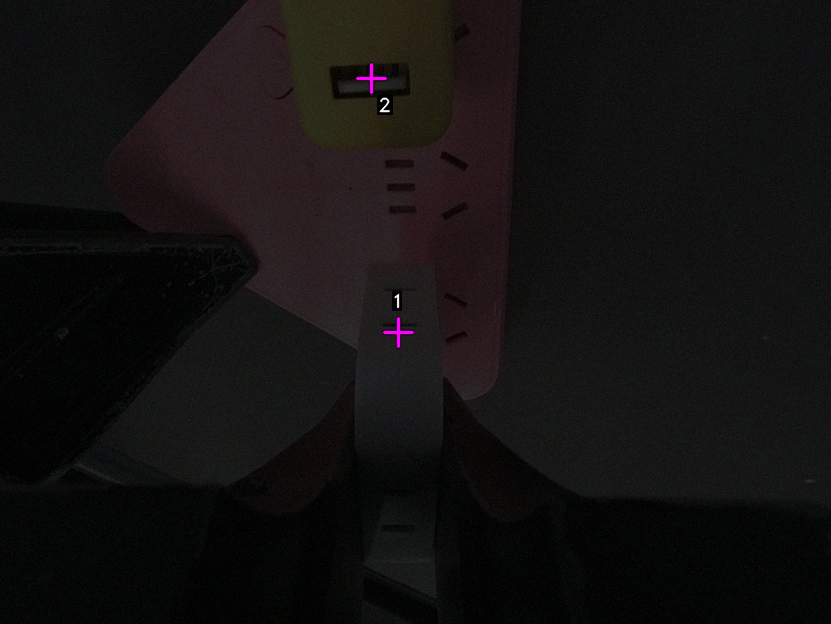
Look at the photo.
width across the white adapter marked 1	1.7 centimeters
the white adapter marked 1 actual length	6.9 centimeters
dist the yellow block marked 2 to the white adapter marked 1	4.9 centimeters
